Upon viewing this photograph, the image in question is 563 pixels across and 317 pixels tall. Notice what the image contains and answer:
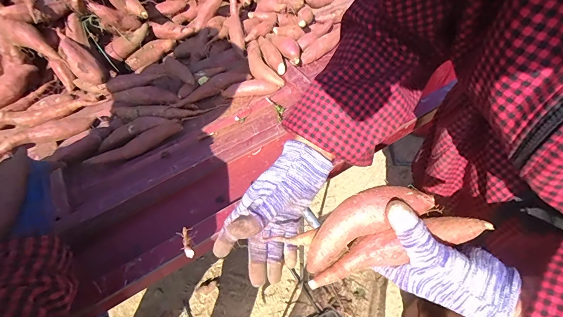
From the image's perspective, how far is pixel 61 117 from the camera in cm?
73.5

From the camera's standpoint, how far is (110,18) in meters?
0.808

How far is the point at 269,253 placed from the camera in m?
0.349

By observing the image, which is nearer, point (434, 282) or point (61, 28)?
point (434, 282)

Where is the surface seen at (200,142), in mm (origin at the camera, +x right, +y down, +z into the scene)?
(-186, -37, 695)

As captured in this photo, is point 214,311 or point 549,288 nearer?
point 549,288

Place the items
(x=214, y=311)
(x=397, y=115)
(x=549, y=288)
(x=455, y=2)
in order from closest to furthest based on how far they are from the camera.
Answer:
1. (x=549, y=288)
2. (x=455, y=2)
3. (x=397, y=115)
4. (x=214, y=311)

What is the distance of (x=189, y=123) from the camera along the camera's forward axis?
28.77 inches

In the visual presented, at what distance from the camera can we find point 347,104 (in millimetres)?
319

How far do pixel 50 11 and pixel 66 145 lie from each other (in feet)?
1.117

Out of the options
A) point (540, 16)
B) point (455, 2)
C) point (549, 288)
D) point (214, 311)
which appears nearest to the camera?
point (540, 16)

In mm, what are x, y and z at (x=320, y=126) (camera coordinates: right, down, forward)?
(40, -34, 320)

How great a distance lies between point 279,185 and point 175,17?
0.828m

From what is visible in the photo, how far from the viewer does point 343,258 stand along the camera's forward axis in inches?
11.63

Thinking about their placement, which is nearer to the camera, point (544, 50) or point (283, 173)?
point (544, 50)

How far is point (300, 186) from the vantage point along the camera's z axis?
0.310 metres

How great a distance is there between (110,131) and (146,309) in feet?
2.480

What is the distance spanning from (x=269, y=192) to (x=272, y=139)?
399 mm

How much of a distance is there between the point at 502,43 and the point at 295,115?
0.632ft

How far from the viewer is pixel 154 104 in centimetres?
73.6

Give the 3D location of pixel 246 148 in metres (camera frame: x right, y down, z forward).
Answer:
(-0.077, -0.021, 0.666)

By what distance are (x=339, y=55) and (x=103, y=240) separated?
1.928 ft

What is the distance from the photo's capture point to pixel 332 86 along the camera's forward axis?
329mm
